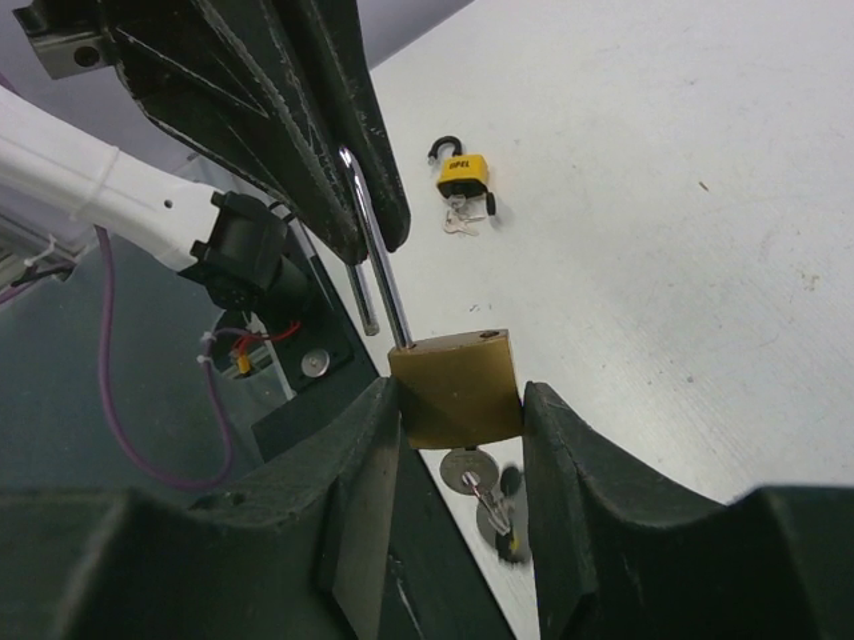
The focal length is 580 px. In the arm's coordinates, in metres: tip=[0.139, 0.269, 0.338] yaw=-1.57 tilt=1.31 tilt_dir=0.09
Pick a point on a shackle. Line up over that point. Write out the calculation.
Shackle: at (370, 234)
Spot straight below the gripper: (460, 389)
Error right in the image ~ -0.012 m
Error up in the image ~ 0.029 m
Image right, in the arm's axes = (cos(yaw), sin(yaw)) = (cos(-1.57), sin(-1.57)) = (0.001, -1.000)
Image up, in the arm's axes = (-sin(yaw), cos(yaw)) = (1.000, 0.001)
Move = error right * image right + error up * image up = -0.012 * (0.001, -1.000) + 0.029 * (1.000, 0.001) = (0.029, 0.012) m
Goal = tip + move = (0.139, 0.269) + (0.029, 0.012) = (0.168, 0.281) m
Distance to move = sqrt(0.029**2 + 0.012**2) = 0.031 m
Lined up already (within 0.02 m)? 0.031 >= 0.02, so no
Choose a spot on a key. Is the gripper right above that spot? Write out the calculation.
Key: at (471, 470)
Spot straight below the gripper: (460, 389)
Error right in the image ~ -0.002 m
Error up in the image ~ -0.018 m
Image right, in the arm's axes = (cos(yaw), sin(yaw)) = (cos(-1.57), sin(-1.57)) = (0.001, -1.000)
Image up, in the arm's axes = (-sin(yaw), cos(yaw)) = (1.000, 0.001)
Move = error right * image right + error up * image up = -0.002 * (0.001, -1.000) + (-0.018) * (1.000, 0.001) = (-0.018, 0.002) m
Goal = tip + move = (0.139, 0.269) + (-0.018, 0.002) = (0.121, 0.271) m
Distance to move = sqrt((-0.018)**2 + 0.002**2) = 0.018 m
Lined up (within 0.02 m)? 0.018 < 0.02, so yes
